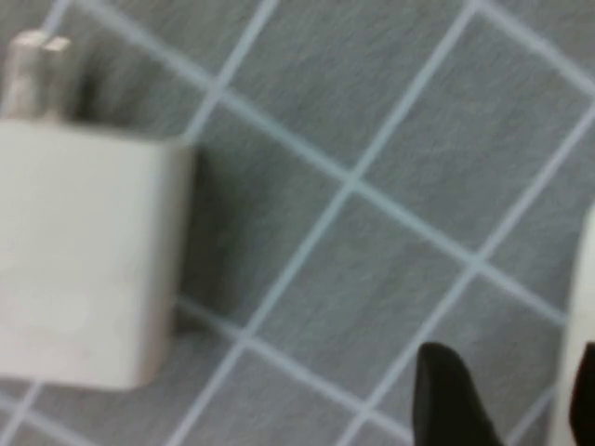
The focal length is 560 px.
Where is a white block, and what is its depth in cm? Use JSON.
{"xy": [84, 251], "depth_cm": 11.3}
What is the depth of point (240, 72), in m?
0.136
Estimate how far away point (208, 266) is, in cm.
14.6
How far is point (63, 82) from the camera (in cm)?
12.3
